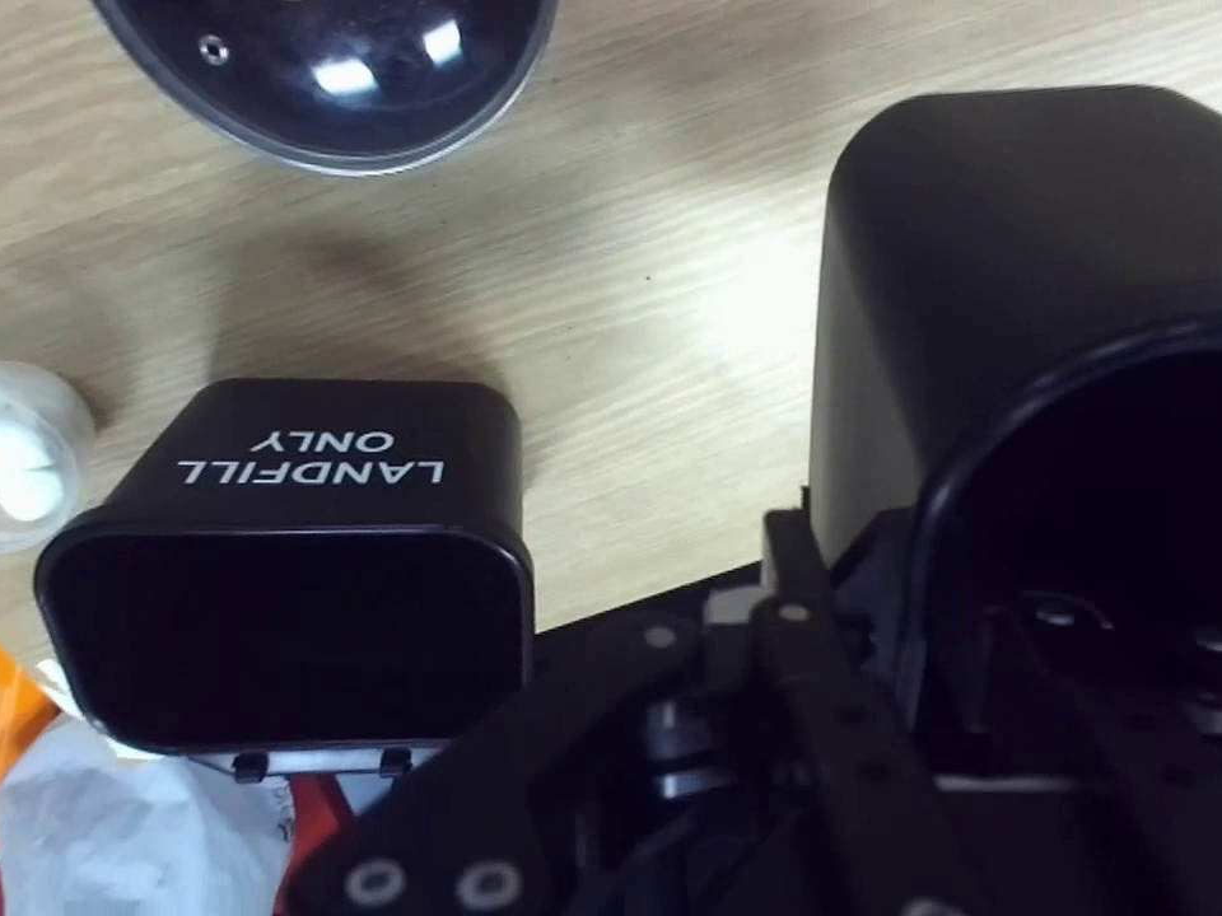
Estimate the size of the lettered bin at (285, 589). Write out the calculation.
Real size ≈ 18.5 cm
Edges: (36, 578), (530, 578)
Apparent size = 530 - 36 = 494 px
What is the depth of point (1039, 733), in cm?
11.4
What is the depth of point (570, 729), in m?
0.100
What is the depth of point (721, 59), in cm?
44.3
